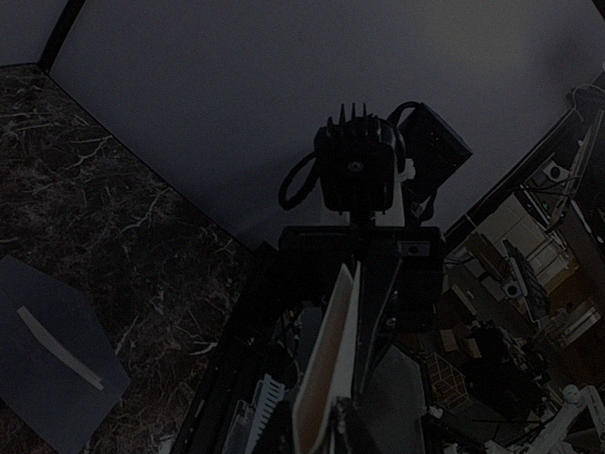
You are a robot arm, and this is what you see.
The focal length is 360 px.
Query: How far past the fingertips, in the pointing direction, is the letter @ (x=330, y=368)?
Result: 0.9 centimetres
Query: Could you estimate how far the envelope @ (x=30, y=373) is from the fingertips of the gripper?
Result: 34.9 centimetres
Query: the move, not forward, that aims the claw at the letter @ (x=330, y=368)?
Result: 0.5 centimetres to the right, 1.0 centimetres up
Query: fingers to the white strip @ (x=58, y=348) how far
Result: 36.2 centimetres
